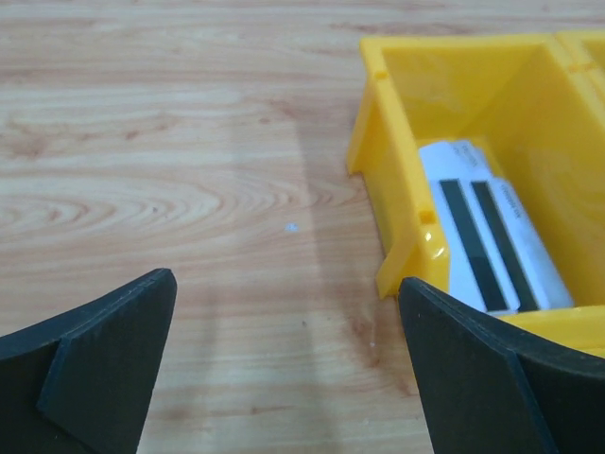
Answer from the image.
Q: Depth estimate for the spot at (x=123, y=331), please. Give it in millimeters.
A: 112 millimeters
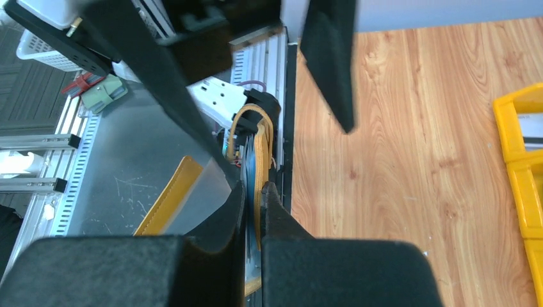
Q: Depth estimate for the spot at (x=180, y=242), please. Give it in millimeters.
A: 35 millimeters
